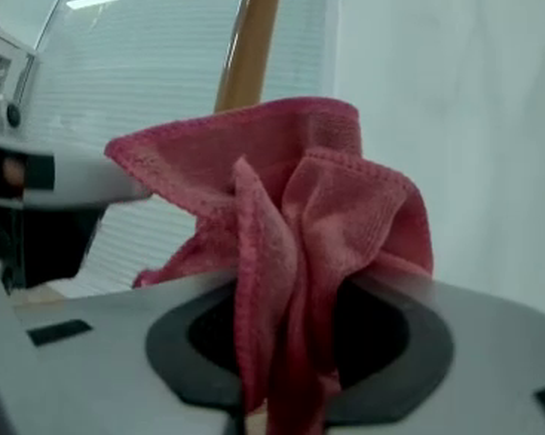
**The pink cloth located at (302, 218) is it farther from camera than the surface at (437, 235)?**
no

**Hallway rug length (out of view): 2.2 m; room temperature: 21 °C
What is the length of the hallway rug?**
The hallway rug is 2.2 m long.

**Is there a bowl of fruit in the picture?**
No, there is no bowl of fruit in the picture.

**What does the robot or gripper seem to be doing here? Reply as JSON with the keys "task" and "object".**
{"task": "holding or moving a cloth", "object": "pink cloth"}

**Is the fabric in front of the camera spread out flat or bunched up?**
The fabric is bunched up and creased.

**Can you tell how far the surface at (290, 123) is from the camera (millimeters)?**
96 millimetres

